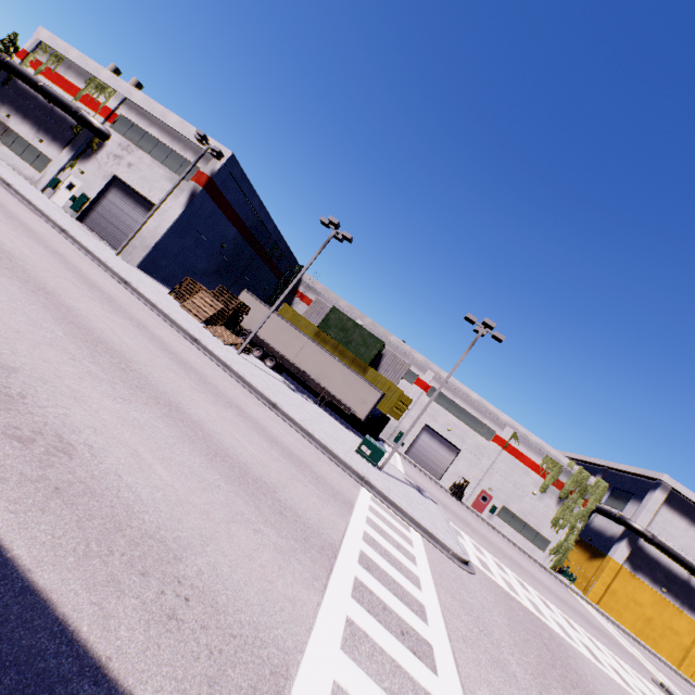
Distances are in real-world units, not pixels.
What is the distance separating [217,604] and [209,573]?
425mm

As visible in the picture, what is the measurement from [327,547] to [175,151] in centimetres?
3002

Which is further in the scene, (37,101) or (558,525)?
(558,525)

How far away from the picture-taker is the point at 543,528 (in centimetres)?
3844

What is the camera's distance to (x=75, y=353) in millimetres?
7293

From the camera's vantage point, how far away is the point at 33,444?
171 inches

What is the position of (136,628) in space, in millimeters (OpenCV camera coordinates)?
(-1962, 2608, 3229)

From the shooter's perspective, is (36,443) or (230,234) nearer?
(36,443)

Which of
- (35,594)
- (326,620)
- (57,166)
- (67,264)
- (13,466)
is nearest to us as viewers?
(35,594)

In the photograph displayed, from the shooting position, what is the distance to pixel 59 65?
96.4 ft

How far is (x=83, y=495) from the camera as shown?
4.16 metres

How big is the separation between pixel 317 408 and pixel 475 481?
2566 cm

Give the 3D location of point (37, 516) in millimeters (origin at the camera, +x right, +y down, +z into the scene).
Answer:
(-3158, 1720, 3539)

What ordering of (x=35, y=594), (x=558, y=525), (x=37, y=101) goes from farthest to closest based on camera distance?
(x=558, y=525) → (x=37, y=101) → (x=35, y=594)

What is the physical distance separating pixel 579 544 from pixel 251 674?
178 ft

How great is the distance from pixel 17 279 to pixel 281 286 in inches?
1443

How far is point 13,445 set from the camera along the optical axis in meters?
4.11

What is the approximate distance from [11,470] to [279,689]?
3.72 meters

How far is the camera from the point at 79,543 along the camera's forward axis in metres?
3.59

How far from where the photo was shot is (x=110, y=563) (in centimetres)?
363

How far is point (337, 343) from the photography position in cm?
3388

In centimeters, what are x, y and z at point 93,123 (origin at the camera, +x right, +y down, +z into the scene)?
(-1942, -1717, 2661)

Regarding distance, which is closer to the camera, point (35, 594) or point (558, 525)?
point (35, 594)
